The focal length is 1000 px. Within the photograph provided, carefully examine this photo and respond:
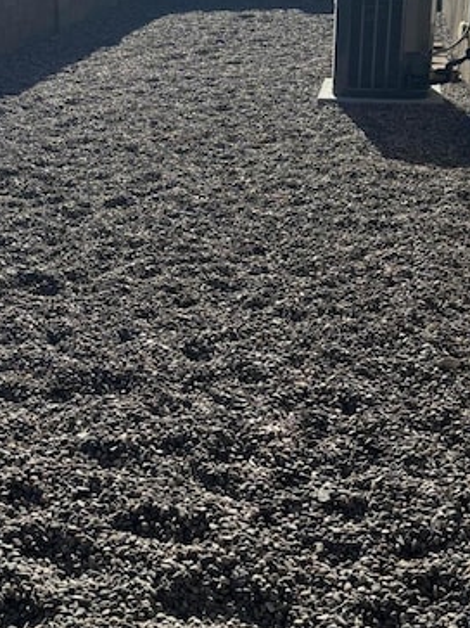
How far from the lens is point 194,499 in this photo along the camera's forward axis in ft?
10.2

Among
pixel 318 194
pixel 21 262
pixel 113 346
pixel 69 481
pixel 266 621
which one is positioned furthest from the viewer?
pixel 318 194

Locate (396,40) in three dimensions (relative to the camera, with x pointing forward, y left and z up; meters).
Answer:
(8.49, -1.41, 2.36)

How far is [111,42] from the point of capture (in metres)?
11.8

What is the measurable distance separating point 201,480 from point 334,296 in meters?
1.56

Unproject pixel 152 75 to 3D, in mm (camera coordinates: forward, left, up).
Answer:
(9766, 820, 2388)

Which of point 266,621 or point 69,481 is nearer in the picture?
point 266,621

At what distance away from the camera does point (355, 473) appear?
325 centimetres

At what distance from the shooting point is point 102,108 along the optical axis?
27.1 ft

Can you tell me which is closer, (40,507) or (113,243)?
(40,507)

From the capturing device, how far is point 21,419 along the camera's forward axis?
3.50m

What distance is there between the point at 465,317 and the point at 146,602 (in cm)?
216

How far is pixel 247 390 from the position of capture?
3743 millimetres

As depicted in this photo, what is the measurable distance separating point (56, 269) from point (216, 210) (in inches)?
48.4

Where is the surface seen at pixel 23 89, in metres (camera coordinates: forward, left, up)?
(8.96, 1.96, 2.07)

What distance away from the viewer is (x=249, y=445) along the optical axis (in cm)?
339

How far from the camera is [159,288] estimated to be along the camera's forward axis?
15.1 feet

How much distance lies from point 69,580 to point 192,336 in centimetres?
154

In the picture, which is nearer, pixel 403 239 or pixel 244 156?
pixel 403 239

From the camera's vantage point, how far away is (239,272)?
4.80m

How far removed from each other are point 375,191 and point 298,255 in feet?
4.11

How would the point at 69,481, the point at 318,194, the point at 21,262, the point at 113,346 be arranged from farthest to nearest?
the point at 318,194
the point at 21,262
the point at 113,346
the point at 69,481

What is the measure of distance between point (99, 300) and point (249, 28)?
9.49 m
